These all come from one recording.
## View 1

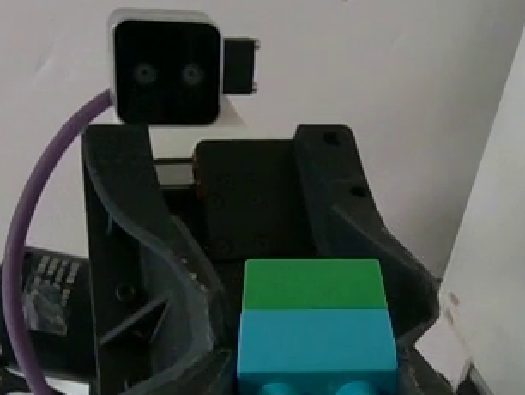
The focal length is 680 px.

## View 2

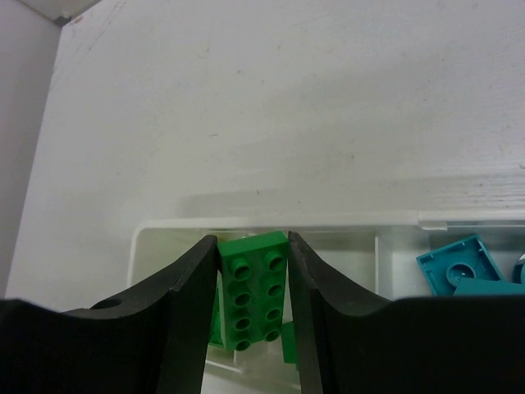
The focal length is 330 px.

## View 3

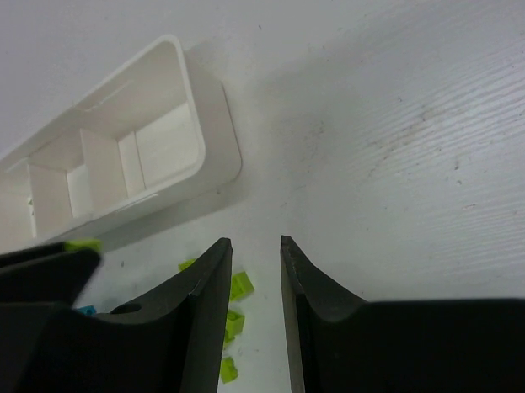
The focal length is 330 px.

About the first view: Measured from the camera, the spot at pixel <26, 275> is 12 inches away.
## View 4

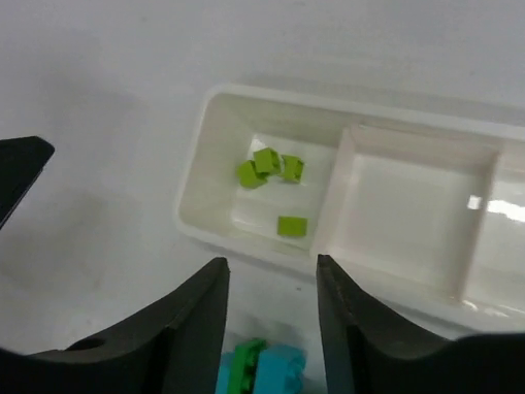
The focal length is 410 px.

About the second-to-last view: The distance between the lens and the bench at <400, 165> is 8 inches.
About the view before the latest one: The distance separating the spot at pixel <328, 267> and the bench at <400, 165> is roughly 3 inches.
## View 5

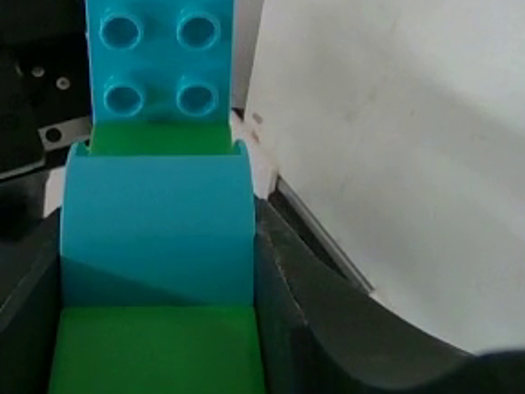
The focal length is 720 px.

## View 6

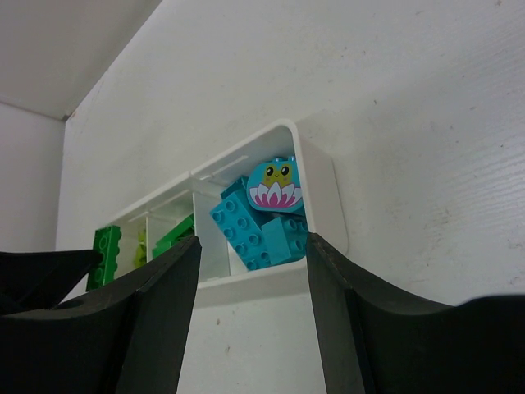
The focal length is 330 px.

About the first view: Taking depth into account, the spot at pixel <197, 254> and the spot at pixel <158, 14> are 5 inches apart.
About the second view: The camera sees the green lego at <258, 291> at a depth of 6 inches.
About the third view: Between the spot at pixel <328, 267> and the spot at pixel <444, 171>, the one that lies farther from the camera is the spot at pixel <328, 267>.
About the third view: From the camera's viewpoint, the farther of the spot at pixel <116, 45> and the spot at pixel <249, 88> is the spot at pixel <116, 45>.
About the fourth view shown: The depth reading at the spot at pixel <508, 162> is 9 inches.
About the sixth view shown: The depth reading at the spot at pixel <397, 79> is 9 inches.
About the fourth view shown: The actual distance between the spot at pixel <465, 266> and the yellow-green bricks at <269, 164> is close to 6 inches.
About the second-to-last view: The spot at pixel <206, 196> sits 5 inches from the camera.
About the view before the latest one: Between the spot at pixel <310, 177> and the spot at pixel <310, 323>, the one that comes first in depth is the spot at pixel <310, 323>.
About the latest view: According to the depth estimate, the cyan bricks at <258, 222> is 10 inches from the camera.
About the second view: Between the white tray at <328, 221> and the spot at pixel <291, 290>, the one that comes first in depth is the spot at pixel <291, 290>.
